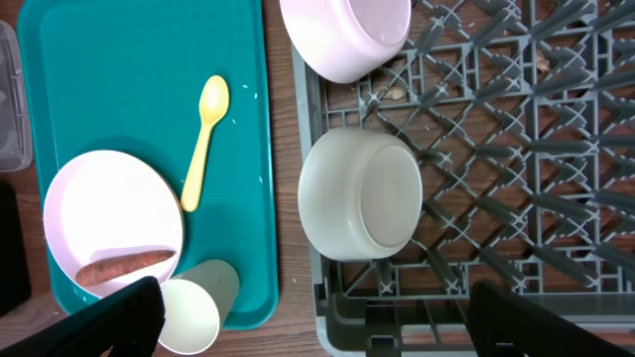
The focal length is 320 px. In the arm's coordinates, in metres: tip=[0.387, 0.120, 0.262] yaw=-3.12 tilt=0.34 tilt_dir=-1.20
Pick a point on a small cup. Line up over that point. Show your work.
Small cup: pixel (360, 188)
Spot straight below the gripper: (338, 204)
Error right in the picture ≈ 0.014 m
Error up in the picture ≈ 0.012 m
Picture right, in the arm's axes = (cos(yaw), sin(yaw)) = (cos(-3.12), sin(-3.12)) = (-1.000, -0.022)
Picture up, in the arm's axes = (-sin(yaw), cos(yaw)) = (0.022, -1.000)
Move = error right * picture right + error up * picture up = 0.014 * (-1.000, -0.022) + 0.012 * (0.022, -1.000) = (-0.014, -0.012) m
Target = tip + move = (0.387, 0.120) + (-0.014, -0.012) = (0.373, 0.108) m
Length of the move = sqrt((-0.014)^2 + (-0.012)^2) = 0.018 m
Lined up already (within 0.02 m)? 0.018 < 0.02, so yes
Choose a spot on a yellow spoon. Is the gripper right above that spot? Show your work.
Yellow spoon: pixel (214, 97)
Spot straight below the gripper: (338, 204)
Error right in the picture ≈ -0.144 m
Error up in the picture ≈ 0.093 m
Picture right, in the arm's axes = (cos(yaw), sin(yaw)) = (cos(-3.12), sin(-3.12)) = (-1.000, -0.022)
Picture up, in the arm's axes = (-sin(yaw), cos(yaw)) = (0.022, -1.000)
Move = error right * picture right + error up * picture up = -0.144 * (-1.000, -0.022) + 0.093 * (0.022, -1.000) = (0.146, -0.090) m
Target = tip + move = (0.387, 0.120) + (0.146, -0.090) = (0.533, 0.030) m
Length of the move = sqrt(0.146^2 + (-0.090)^2) = 0.172 m
Lined up (within 0.02 m)? 0.172 >= 0.02, so no
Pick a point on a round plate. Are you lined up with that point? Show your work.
Round plate: pixel (113, 217)
Spot straight below the gripper: (338, 204)
Error right in the picture ≈ -0.288 m
Error up in the picture ≈ -0.050 m
Picture right, in the arm's axes = (cos(yaw), sin(yaw)) = (cos(-3.12), sin(-3.12)) = (-1.000, -0.022)
Picture up, in the arm's axes = (-sin(yaw), cos(yaw)) = (0.022, -1.000)
Move = error right * picture right + error up * picture up = -0.288 * (-1.000, -0.022) + (-0.050) * (0.022, -1.000) = (0.287, 0.056) m
Target = tip + move = (0.387, 0.120) + (0.287, 0.056) = (0.674, 0.176) m
Length of the move = sqrt(0.287^2 + 0.056^2) = 0.292 m
Lined up (within 0.02 m)? 0.292 >= 0.02, so no
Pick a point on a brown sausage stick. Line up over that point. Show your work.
Brown sausage stick: pixel (109, 268)
Spot straight below the gripper: (338, 204)
Error right in the picture ≈ -0.281 m
Error up in the picture ≈ -0.107 m
Picture right, in the arm's axes = (cos(yaw), sin(yaw)) = (cos(-3.12), sin(-3.12)) = (-1.000, -0.022)
Picture up, in the arm's axes = (-sin(yaw), cos(yaw)) = (0.022, -1.000)
Move = error right * picture right + error up * picture up = -0.281 * (-1.000, -0.022) + (-0.107) * (0.022, -1.000) = (0.279, 0.113) m
Target = tip + move = (0.387, 0.120) + (0.279, 0.113) = (0.666, 0.233) m
Length of the move = sqrt(0.279^2 + 0.113^2) = 0.301 m
Lined up already (within 0.02 m)? 0.301 >= 0.02, so no
